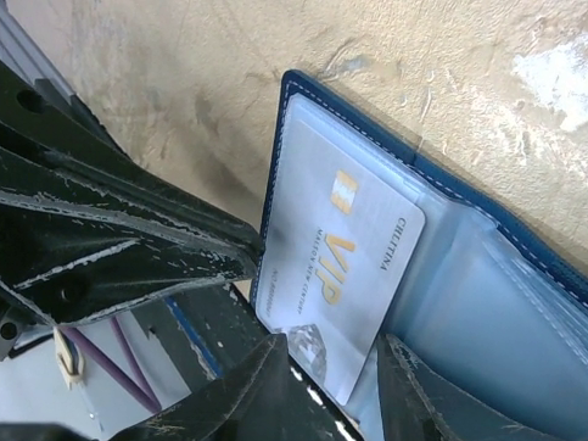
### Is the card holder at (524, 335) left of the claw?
no

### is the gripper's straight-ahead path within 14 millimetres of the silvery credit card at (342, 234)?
no

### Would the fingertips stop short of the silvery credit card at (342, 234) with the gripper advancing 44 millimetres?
no

